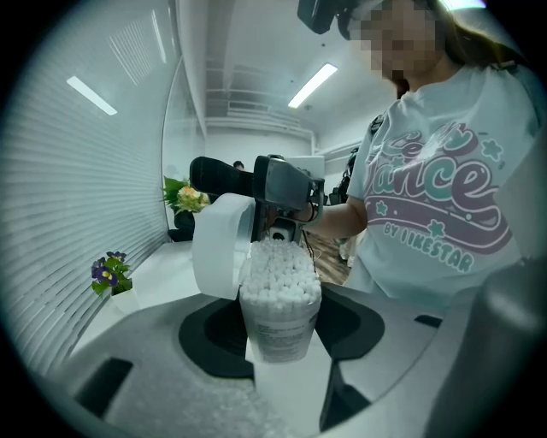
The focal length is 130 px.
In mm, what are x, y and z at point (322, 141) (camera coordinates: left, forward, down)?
(-1176, 3054, -2064)

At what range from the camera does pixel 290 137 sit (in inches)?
129.37

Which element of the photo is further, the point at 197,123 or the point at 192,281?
the point at 197,123

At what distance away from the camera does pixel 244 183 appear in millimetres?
134

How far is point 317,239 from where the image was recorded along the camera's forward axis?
2822mm

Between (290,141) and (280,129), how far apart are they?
49.6cm

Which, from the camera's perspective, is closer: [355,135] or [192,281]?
[192,281]

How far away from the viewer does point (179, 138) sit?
951 mm

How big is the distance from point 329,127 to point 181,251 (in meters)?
3.734

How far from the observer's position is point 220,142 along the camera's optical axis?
104.86 inches

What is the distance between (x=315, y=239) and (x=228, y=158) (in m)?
2.774

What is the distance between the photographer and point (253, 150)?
3007mm

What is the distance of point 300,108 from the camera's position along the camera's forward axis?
2553 mm

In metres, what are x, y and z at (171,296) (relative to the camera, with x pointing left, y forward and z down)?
(0.300, 0.267, 0.218)

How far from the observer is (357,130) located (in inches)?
81.21

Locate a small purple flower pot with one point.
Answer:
(112, 276)

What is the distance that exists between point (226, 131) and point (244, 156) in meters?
0.782

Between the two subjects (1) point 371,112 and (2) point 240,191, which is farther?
(1) point 371,112

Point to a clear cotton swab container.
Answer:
(279,318)
